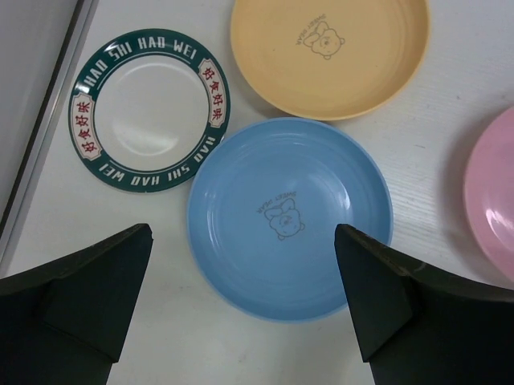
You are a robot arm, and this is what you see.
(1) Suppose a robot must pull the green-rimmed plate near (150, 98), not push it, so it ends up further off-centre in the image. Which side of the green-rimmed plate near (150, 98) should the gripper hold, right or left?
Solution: left
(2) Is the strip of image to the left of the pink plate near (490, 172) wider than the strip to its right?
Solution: yes
